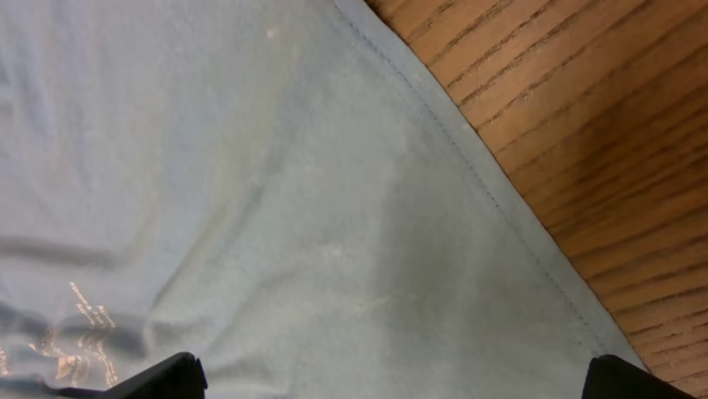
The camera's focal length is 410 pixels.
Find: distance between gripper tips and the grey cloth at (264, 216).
0.126m

